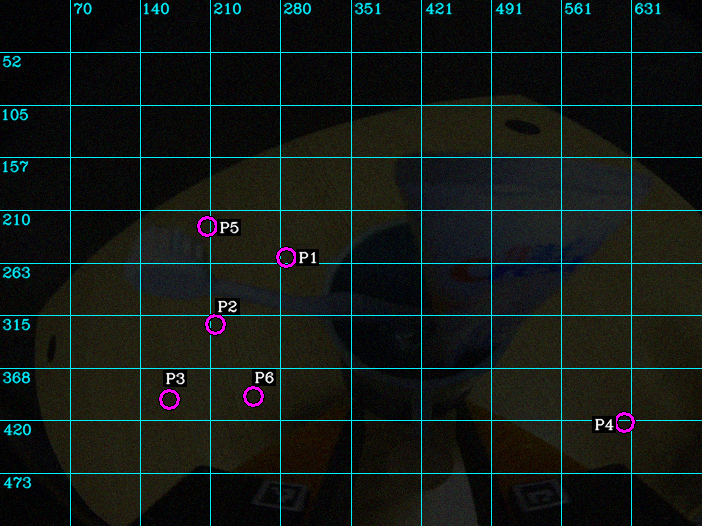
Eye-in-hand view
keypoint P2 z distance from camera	25 centimetres
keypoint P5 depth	31 centimetres
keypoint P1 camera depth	26 centimetres
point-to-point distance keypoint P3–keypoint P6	10 centimetres
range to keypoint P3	21 centimetres
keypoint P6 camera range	20 centimetres
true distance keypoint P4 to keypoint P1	34 centimetres
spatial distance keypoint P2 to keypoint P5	13 centimetres
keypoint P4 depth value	12 centimetres
